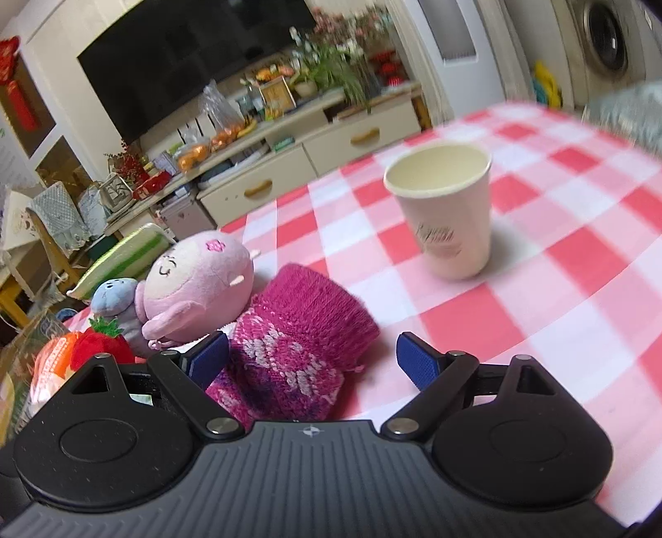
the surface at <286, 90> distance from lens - 50.9 inches
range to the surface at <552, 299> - 8.3 inches
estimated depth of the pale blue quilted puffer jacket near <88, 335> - not visible
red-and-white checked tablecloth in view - yep
